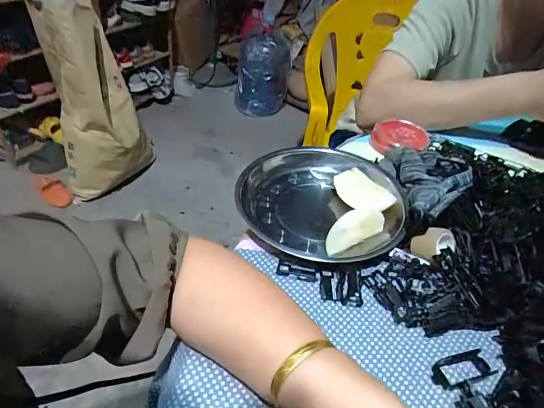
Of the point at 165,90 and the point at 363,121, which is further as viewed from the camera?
the point at 165,90

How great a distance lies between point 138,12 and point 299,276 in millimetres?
2138

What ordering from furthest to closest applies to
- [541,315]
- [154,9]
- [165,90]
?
[165,90] > [154,9] > [541,315]

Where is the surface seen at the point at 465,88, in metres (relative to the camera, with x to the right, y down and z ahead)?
(0.292, -0.173, 0.591)

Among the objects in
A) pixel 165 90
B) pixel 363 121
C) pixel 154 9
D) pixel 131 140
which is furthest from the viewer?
pixel 165 90

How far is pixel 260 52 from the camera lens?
2.249 m

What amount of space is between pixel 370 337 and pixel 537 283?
5.75 inches

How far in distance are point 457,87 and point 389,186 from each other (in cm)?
28.4

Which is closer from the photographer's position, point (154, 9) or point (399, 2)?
point (399, 2)

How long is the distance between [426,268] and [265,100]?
89.46 inches

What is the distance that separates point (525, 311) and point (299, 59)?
2649mm

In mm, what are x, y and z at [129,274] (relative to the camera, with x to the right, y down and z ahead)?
(-94, 47, 238)

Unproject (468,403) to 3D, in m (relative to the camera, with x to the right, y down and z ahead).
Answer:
(0.146, 0.148, 0.270)

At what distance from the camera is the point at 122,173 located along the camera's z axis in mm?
1577

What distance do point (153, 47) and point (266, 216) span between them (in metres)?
2.142

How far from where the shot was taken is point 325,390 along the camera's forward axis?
204 millimetres

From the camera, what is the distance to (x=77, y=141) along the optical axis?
4.867 feet

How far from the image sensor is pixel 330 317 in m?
0.328

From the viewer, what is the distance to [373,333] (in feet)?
1.052

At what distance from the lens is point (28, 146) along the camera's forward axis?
1770 mm

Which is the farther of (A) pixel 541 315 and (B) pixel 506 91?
(B) pixel 506 91

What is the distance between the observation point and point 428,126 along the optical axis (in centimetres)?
63.8

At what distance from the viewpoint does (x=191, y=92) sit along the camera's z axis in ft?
9.151
